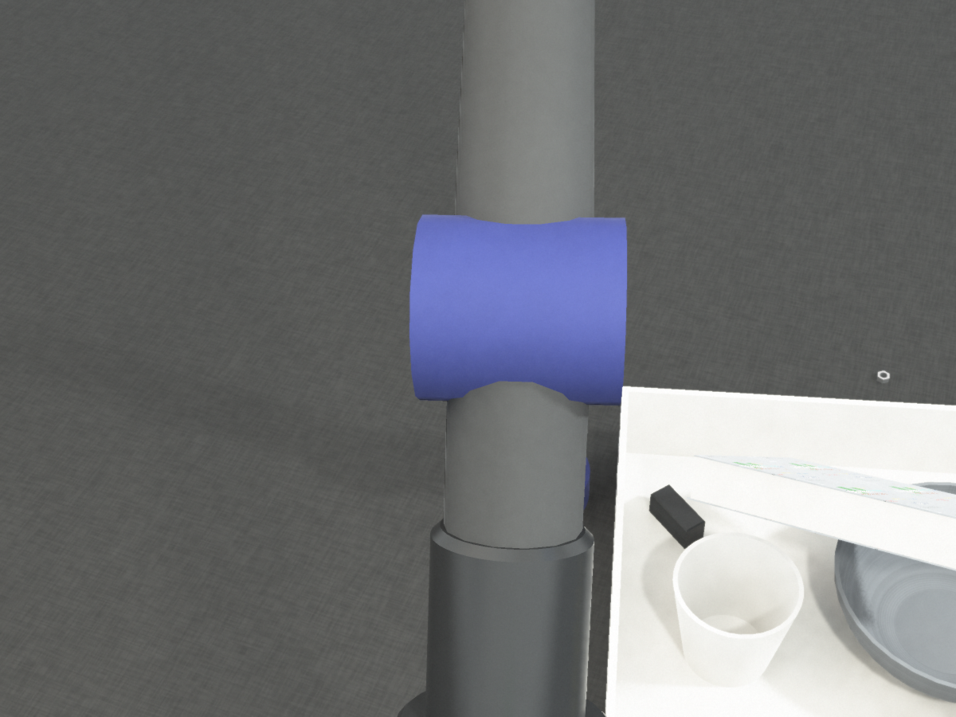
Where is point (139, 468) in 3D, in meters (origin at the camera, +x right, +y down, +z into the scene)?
(-0.278, 0.091, 1.061)

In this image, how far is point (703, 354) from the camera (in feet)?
3.72

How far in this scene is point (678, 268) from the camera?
3.999 feet

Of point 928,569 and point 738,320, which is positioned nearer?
point 928,569

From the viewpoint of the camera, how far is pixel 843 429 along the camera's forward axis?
1005 mm

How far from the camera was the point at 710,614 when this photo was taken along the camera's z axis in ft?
3.06

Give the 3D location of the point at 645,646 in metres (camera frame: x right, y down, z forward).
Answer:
(0.120, 0.206, 0.921)

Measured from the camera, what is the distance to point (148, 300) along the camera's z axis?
1.21m

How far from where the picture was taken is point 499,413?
0.39 metres

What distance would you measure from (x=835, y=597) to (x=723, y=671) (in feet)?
0.41

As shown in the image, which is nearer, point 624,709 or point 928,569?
point 624,709

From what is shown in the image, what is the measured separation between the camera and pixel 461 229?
38.7 cm

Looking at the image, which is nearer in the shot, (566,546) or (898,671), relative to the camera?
(566,546)

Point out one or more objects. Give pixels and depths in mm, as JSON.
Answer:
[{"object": "block", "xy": [676, 516], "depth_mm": 975}]

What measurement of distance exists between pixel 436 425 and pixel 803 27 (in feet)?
2.46

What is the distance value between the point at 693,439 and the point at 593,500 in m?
0.09

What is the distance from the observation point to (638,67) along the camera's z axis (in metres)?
1.47

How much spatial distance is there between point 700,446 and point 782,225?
0.32 m
